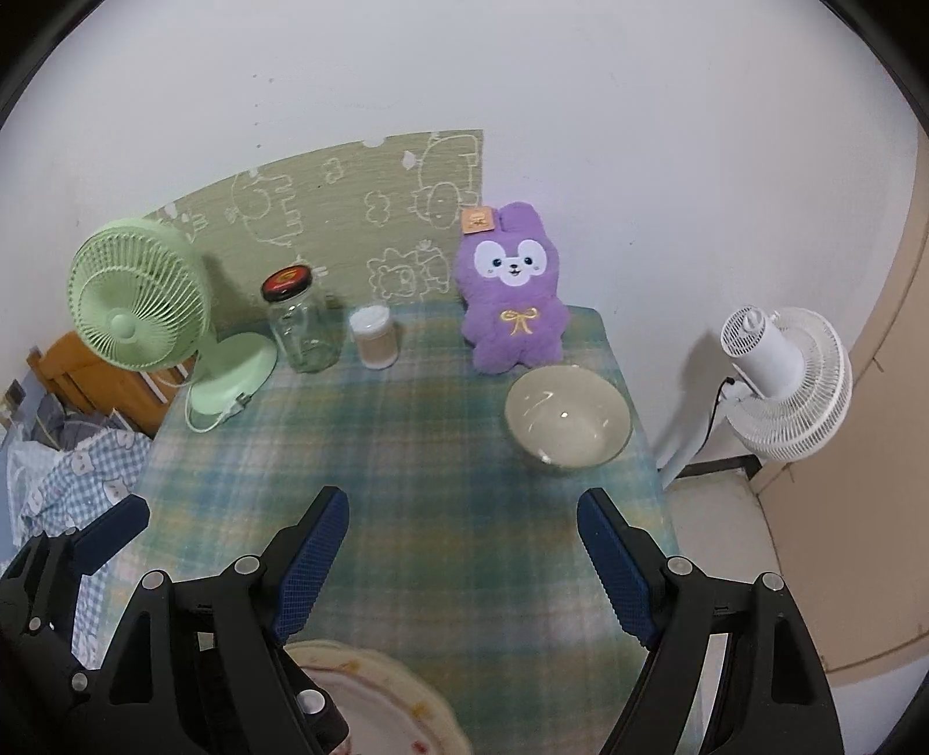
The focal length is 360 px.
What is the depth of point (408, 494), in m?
0.357
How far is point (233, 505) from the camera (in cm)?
34.8
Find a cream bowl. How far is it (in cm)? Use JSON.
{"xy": [562, 412], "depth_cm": 37.4}
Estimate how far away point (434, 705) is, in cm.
19.1
